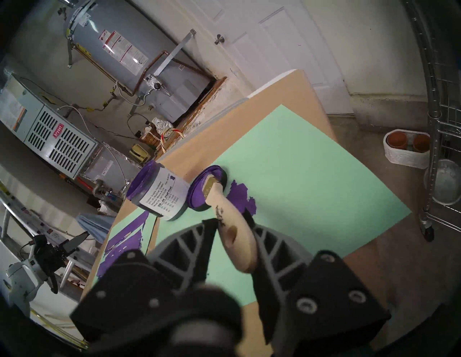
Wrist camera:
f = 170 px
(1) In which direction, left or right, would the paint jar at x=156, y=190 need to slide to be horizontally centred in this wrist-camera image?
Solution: right
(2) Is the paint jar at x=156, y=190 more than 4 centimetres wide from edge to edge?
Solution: yes
